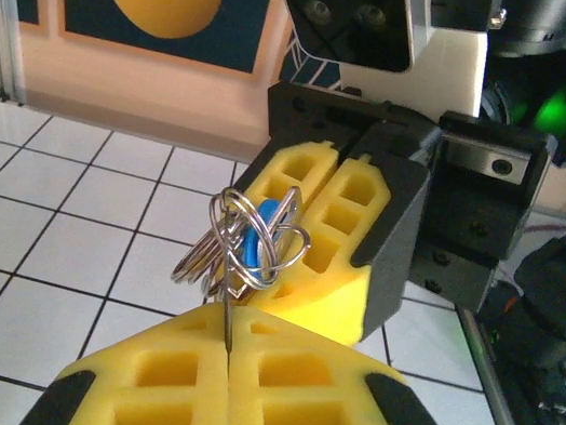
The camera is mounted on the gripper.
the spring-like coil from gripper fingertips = 2.6cm
